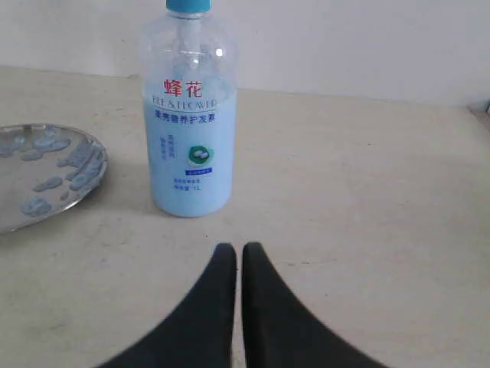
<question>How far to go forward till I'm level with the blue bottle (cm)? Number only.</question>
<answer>22.0</answer>
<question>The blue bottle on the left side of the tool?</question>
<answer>Yes.</answer>
